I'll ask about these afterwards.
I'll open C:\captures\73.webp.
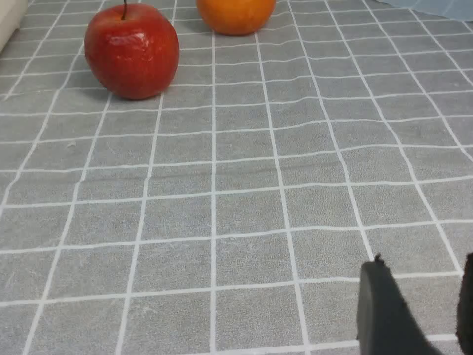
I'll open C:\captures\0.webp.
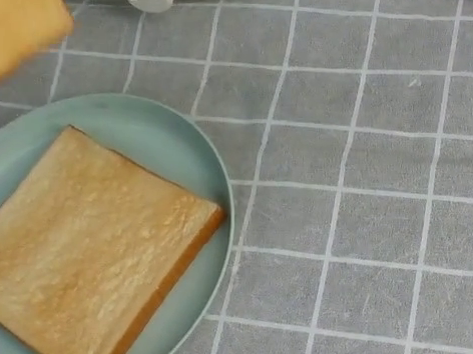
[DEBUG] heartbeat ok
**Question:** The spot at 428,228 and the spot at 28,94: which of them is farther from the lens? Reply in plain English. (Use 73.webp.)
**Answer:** Measured from the camera, the farther of the spot at 428,228 and the spot at 28,94 is the spot at 28,94.

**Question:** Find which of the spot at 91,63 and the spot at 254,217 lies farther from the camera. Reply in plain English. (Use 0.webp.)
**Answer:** Comparing the spot at 254,217 and the spot at 91,63, the more distant object is the spot at 91,63.

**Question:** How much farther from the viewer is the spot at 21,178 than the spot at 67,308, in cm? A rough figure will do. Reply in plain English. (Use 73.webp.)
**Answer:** Relative to the spot at 67,308, the spot at 21,178 is further back by 9 cm.

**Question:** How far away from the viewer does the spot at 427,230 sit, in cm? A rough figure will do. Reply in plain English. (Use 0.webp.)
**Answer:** The distance from the camera to the spot at 427,230 comes out to 46 cm.

